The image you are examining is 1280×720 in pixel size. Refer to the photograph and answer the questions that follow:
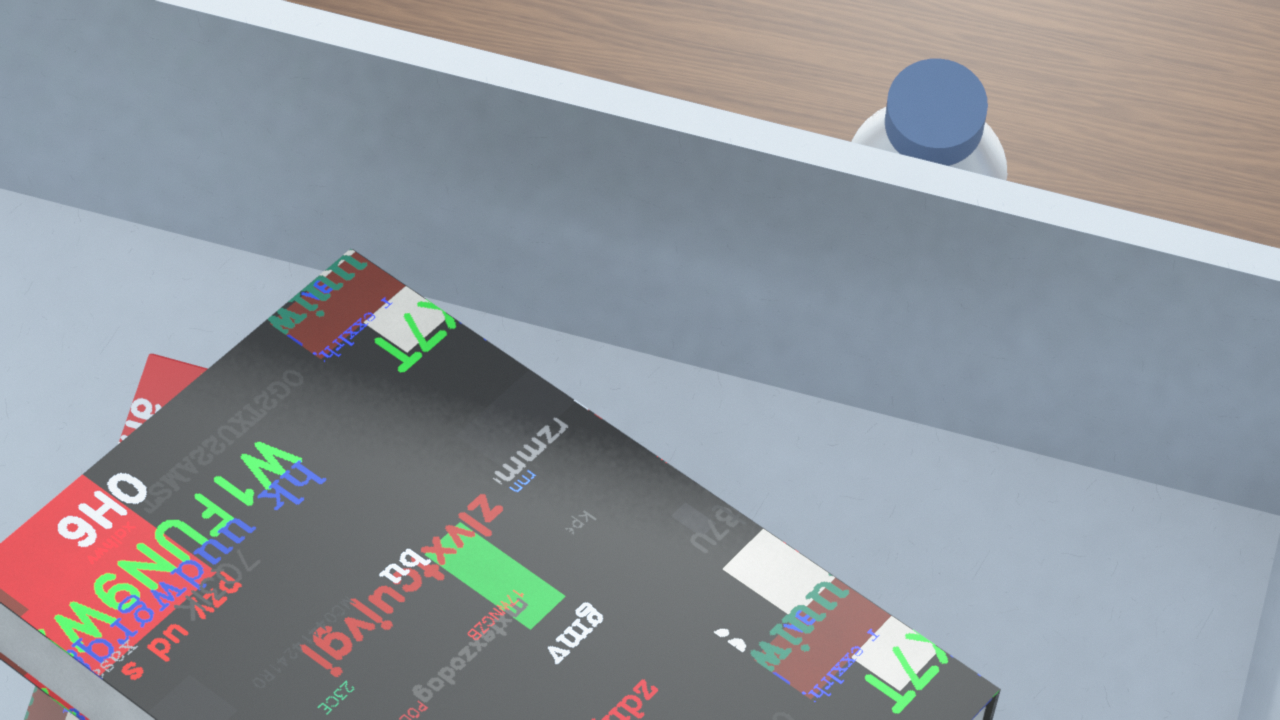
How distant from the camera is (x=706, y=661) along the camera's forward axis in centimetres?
110.9

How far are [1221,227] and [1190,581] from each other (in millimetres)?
1036

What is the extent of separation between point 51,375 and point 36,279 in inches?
1.39

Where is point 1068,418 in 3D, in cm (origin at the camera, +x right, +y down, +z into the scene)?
(13.6, 1.9, 126.1)

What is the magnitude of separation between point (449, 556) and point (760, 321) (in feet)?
0.576

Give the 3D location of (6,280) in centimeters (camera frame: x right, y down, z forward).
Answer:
(-21.0, -2.6, 131.6)

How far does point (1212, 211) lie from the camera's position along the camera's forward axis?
229.3 cm

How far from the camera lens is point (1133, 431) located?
4.122ft

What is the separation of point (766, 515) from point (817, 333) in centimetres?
6.7

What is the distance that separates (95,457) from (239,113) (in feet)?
0.451

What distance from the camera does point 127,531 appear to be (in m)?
1.121

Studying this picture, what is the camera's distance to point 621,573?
3.695 ft

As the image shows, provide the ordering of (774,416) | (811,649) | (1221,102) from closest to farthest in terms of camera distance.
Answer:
(811,649), (774,416), (1221,102)

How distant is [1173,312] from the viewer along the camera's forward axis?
117.1 centimetres

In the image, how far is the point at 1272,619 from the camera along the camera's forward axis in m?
1.215

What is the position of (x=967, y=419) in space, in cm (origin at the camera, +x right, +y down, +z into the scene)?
(10.6, 1.9, 128.3)

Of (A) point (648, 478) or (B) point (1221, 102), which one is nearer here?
(A) point (648, 478)

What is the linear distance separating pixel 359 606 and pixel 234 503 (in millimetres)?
50

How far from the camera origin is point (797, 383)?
129.5 centimetres

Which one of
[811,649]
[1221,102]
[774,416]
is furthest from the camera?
[1221,102]

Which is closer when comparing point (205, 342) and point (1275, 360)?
point (1275, 360)

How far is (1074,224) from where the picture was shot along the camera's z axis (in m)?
1.141

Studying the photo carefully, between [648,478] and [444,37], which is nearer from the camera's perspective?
[648,478]
